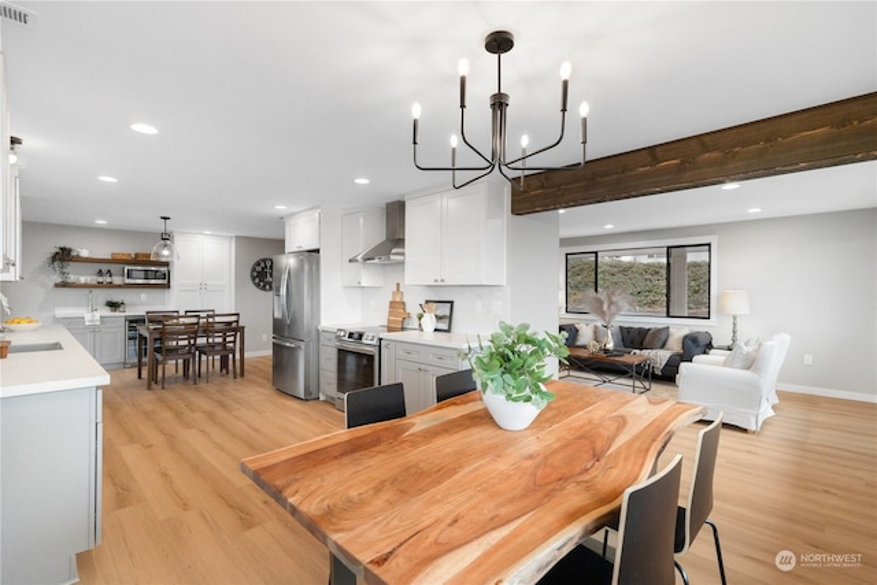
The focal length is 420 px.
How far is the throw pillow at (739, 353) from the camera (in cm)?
414.5
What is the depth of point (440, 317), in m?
4.32
